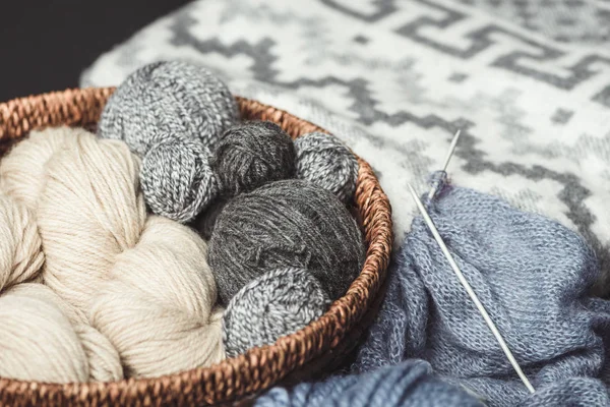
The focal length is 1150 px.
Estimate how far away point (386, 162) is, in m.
0.994
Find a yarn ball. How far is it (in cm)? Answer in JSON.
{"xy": [285, 238], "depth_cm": 77.7}
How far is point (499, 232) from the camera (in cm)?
83.7
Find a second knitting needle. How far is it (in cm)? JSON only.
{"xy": [471, 290], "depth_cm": 78.0}
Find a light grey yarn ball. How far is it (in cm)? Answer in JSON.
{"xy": [169, 106], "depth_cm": 86.3}
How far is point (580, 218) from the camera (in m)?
0.947
